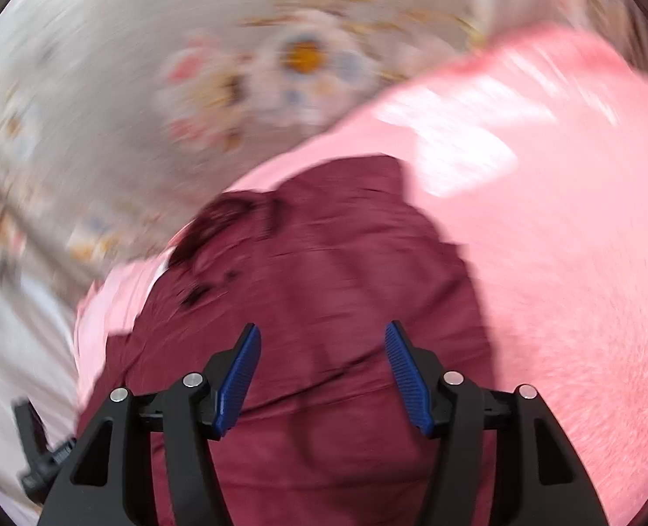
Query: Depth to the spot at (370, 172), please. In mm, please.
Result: 275 millimetres
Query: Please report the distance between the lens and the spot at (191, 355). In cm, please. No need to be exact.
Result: 29 centimetres
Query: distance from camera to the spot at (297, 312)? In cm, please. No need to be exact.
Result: 23 centimetres
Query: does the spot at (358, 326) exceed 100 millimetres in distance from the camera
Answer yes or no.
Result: yes
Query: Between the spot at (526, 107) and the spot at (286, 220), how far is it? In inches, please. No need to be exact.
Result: 14 inches
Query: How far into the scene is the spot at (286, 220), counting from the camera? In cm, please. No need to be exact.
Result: 31 centimetres
